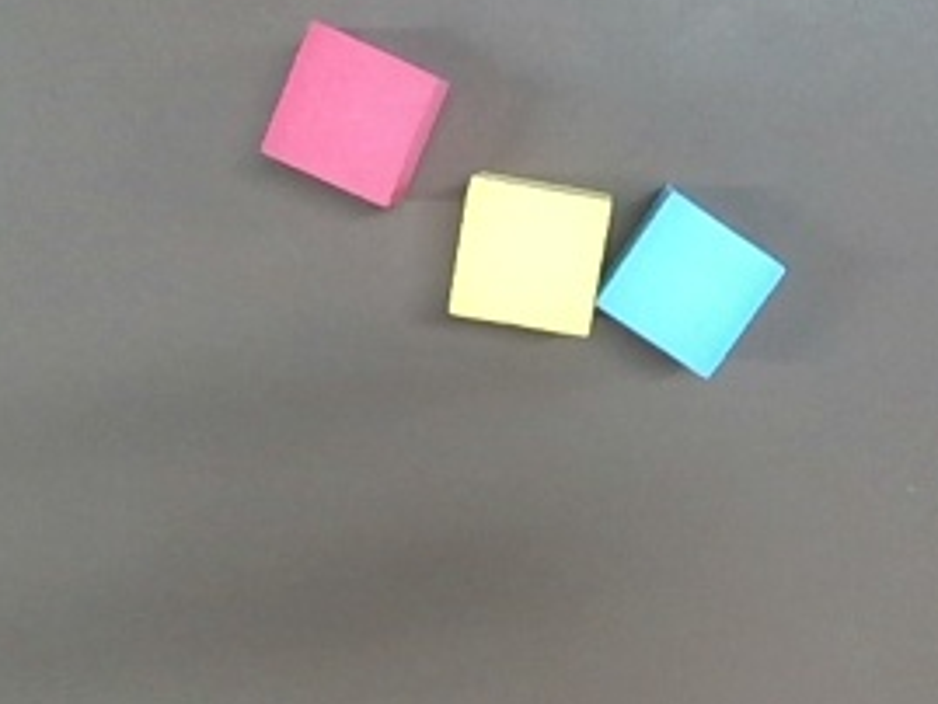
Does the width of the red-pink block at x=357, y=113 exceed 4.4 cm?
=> yes
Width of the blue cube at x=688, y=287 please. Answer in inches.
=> approximately 2.4 in
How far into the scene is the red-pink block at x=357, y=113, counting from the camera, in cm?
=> approximately 57.0 cm
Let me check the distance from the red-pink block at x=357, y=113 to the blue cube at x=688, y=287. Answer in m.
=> approximately 0.159 m
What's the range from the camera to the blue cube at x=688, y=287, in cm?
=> approximately 58.6 cm
